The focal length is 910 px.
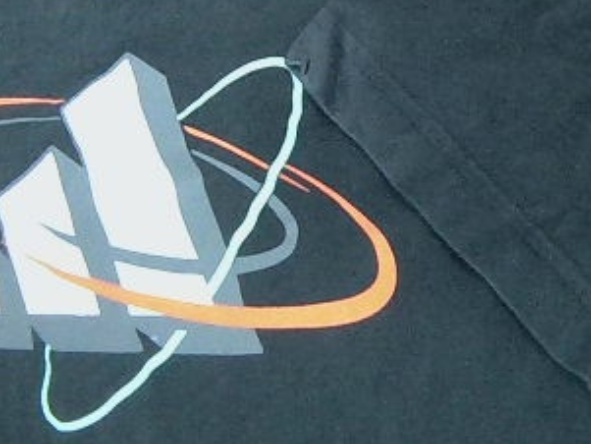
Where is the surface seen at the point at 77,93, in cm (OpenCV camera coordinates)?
(-8.7, -5.2, 37.6)

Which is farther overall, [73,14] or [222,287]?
[73,14]

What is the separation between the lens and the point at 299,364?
1.034 feet

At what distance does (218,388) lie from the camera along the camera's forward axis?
0.331 m

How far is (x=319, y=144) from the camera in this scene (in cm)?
31.8

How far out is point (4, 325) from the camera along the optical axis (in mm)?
387

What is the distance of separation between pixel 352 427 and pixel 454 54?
0.412ft

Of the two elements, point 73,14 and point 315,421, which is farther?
point 73,14

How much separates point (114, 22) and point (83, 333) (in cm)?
12.2

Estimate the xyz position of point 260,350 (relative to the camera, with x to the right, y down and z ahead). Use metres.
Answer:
(-0.012, 0.044, 0.324)

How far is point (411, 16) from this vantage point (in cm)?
29.7

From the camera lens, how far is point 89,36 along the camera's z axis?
0.374 m

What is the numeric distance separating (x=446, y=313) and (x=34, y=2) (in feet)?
0.735

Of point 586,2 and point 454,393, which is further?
point 454,393

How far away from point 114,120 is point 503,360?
0.591ft

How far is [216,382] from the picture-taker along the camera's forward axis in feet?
1.090

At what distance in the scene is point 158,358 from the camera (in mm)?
346

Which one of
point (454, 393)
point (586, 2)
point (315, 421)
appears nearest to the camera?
point (586, 2)

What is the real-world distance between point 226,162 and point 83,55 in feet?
0.279

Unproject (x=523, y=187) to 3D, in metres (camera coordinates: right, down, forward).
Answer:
(0.069, -0.010, 0.270)

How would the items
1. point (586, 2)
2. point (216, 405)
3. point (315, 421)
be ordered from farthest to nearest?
point (216, 405) > point (315, 421) > point (586, 2)

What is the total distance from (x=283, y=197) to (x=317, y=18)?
0.064 meters

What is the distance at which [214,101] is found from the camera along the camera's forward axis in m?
0.341
